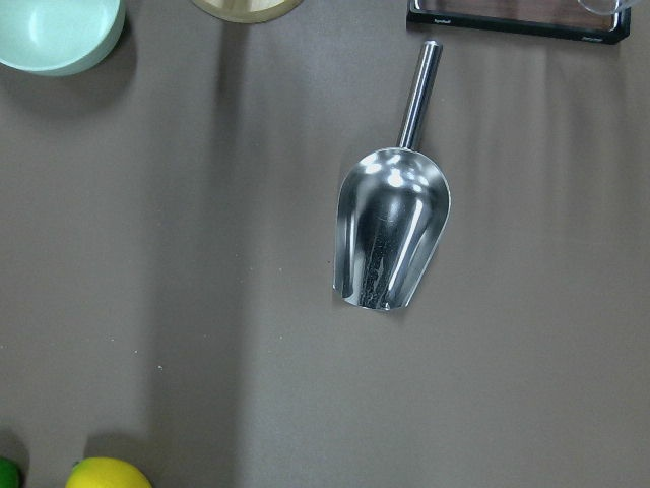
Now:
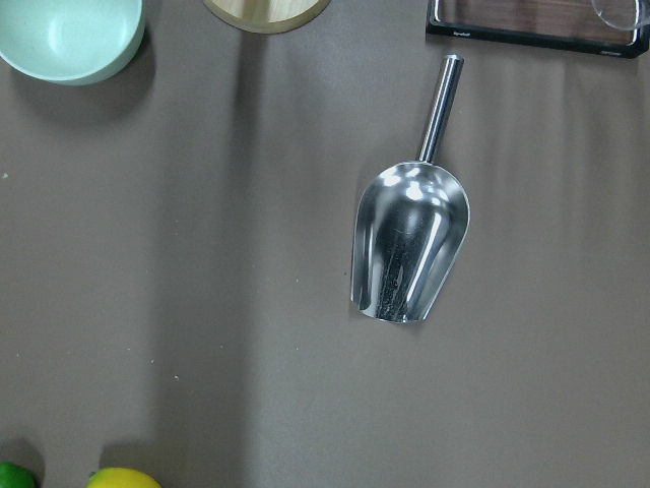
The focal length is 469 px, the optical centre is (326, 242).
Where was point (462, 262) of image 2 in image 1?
[445, 250]
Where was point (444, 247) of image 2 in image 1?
[425, 234]
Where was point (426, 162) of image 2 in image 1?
[406, 148]
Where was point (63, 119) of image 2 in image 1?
[45, 110]
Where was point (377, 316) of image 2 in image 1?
[360, 304]
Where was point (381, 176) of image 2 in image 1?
[361, 163]
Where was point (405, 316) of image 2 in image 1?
[388, 304]
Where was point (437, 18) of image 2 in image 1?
[417, 6]
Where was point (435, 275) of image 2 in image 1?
[416, 262]
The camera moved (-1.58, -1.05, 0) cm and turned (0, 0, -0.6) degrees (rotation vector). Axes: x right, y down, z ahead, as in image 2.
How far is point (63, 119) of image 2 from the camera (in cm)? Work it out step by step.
In image 1: (45, 110)
Lens distortion: small
Without the rotation = (45, 110) rotated by (0, 0, 0.6) degrees = (46, 107)
Shift in x = 46 - 63 = -17 px
Pixels from centre = 46 - 326 = -280 px
Depth = (focal length * move right - pixels from centre * move ahead) / shift = (469 * (-1.58) - (-280) * 0) / (-17) = (-741.02 - 0) / (-17) = -741.02 / (-17) = 43.6 cm
